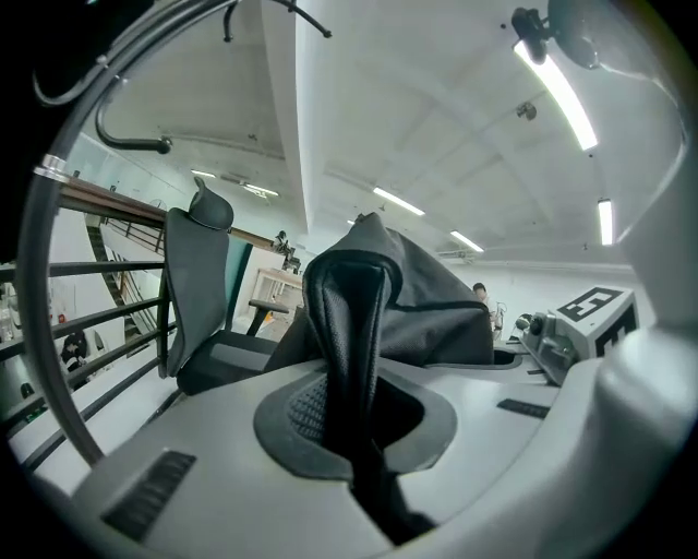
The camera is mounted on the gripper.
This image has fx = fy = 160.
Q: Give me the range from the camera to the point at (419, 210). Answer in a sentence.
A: From the viewpoint of this photo, the point at (419, 210) is 3.23 metres away.
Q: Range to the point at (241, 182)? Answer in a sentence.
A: Seen from the camera, the point at (241, 182) lies at a depth of 4.62 metres.
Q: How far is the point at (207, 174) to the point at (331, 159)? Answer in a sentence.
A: Measured in 3D, the distance from the point at (207, 174) to the point at (331, 159) is 4.91 metres.
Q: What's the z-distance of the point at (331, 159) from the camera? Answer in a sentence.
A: The point at (331, 159) is at a depth of 3.30 metres.
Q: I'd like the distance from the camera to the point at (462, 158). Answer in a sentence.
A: The point at (462, 158) appears at a camera distance of 2.11 metres.
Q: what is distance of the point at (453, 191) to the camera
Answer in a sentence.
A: Looking through the camera, the point at (453, 191) is about 3.01 metres away.
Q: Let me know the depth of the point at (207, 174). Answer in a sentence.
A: In this image, the depth of the point at (207, 174) is roughly 4.32 metres.
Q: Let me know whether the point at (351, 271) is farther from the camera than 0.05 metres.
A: yes
